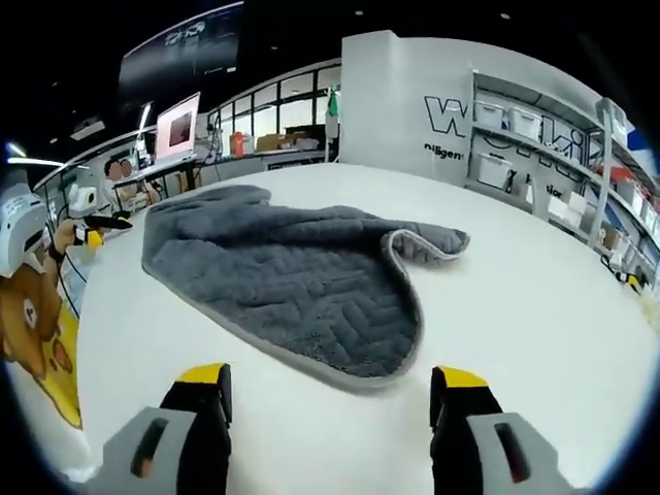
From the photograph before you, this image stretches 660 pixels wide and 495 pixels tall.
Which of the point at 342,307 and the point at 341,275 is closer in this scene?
the point at 342,307

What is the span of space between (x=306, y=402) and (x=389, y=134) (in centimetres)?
279.2

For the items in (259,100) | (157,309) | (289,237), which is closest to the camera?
(157,309)

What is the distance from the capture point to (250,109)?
4.011 meters

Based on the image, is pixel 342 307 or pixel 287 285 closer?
pixel 342 307

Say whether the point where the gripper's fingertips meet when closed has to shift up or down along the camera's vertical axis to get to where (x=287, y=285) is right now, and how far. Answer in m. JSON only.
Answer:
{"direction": "up", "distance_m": 0.036}

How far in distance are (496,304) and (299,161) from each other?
8.476 ft

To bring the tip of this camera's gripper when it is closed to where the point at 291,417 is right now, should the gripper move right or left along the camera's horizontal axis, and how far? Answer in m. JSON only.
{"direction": "left", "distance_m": 0.035}

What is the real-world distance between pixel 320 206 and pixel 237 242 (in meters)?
0.210

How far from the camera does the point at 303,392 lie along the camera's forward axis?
0.381ft

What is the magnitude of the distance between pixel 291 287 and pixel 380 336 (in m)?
0.089

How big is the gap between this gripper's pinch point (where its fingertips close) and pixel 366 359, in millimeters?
12

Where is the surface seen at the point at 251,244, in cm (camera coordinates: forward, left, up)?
(25.0, 9.8, 2.3)

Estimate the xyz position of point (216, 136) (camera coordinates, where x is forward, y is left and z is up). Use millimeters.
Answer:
(3454, 2395, 2640)

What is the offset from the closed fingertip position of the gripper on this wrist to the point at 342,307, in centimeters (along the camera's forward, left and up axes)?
(4.4, 0.3, 2.0)

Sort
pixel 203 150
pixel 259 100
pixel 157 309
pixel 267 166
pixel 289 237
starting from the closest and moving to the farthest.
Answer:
pixel 157 309, pixel 289 237, pixel 267 166, pixel 203 150, pixel 259 100

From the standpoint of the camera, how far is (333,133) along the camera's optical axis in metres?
2.318

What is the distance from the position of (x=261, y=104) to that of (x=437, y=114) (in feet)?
12.845

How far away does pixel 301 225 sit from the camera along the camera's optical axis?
0.252 m

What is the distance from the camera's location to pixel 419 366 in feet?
0.427

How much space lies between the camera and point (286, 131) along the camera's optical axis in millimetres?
3589

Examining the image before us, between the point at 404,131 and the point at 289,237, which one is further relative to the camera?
the point at 404,131

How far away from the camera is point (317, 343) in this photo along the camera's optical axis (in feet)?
0.459

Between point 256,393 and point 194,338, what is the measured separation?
7.4 centimetres

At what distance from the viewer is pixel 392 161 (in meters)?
2.364

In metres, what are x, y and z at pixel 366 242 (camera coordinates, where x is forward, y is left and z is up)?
(0.242, -0.039, 0.024)

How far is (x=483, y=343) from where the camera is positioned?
0.139 metres
